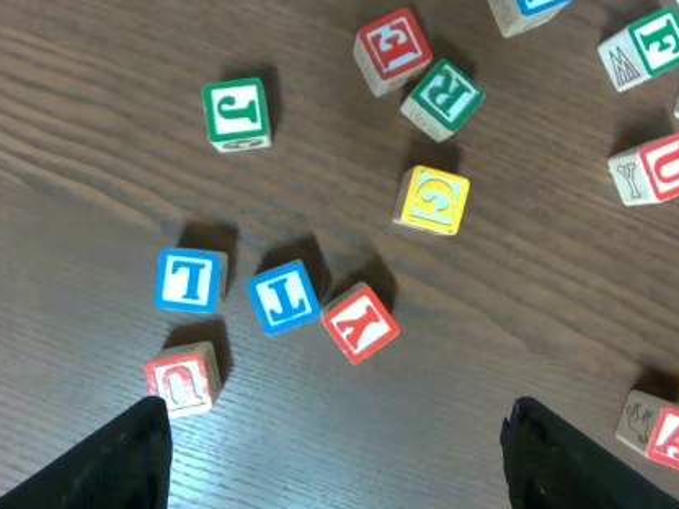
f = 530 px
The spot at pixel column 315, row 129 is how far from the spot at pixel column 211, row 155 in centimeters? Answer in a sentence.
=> Measured in 3D, the distance from the spot at pixel column 211, row 155 to the spot at pixel column 315, row 129 is 6 centimeters.
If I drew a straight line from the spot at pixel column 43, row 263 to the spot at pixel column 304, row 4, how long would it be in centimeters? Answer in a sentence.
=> The vector from the spot at pixel column 43, row 263 to the spot at pixel column 304, row 4 has a length of 21 centimeters.
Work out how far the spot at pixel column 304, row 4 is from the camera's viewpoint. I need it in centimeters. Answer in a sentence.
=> In camera coordinates, the spot at pixel column 304, row 4 has a depth of 29 centimeters.
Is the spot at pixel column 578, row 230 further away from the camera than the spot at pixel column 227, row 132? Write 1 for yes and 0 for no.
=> 1
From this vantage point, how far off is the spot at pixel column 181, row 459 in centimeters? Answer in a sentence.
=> Seen from the camera, the spot at pixel column 181, row 459 lies at a depth of 30 centimeters.
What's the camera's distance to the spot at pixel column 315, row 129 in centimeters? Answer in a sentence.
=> The spot at pixel column 315, row 129 is at a depth of 30 centimeters.
